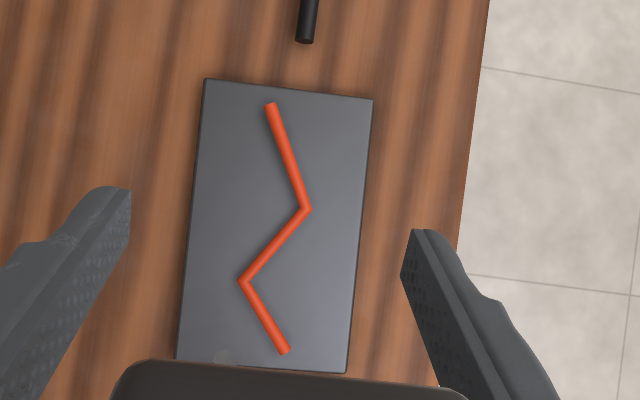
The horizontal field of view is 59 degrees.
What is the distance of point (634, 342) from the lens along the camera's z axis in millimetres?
1424

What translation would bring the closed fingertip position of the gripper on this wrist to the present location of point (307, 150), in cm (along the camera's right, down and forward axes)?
(0.3, -5.6, 35.8)

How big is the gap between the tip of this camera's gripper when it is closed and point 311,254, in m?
0.360

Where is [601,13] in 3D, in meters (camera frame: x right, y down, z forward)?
(0.702, -0.465, 1.422)

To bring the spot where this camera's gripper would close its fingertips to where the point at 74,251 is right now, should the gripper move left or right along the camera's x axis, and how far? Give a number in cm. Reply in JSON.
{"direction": "left", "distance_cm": 3.9}

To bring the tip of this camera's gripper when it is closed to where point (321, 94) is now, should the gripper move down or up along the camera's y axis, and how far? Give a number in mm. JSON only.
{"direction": "up", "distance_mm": 108}

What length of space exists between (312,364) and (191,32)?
32.7 cm

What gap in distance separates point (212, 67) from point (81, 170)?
5.97 inches

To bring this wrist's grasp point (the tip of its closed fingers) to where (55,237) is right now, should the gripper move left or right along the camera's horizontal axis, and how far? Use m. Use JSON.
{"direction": "left", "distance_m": 0.045}

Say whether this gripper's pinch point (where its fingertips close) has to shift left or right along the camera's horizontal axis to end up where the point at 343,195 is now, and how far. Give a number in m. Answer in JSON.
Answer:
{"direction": "right", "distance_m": 0.036}

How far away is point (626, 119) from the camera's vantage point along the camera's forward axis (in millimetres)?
1427

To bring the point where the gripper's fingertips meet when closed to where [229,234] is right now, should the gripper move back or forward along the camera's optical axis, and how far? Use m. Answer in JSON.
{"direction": "forward", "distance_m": 0.349}

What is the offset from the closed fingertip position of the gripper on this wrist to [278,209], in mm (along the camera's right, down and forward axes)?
(-24, -1, 354)

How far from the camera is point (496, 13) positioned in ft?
4.560

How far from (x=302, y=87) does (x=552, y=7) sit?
43.78 inches

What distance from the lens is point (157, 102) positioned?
1.720ft

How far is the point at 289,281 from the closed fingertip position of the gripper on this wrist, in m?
0.361

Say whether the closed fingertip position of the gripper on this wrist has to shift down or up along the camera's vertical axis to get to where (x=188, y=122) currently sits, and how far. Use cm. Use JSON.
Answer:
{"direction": "up", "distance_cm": 8.2}

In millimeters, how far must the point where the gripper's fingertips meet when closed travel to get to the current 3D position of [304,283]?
363

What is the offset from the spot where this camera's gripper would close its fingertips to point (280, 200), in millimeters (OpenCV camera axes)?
(-22, -10, 355)
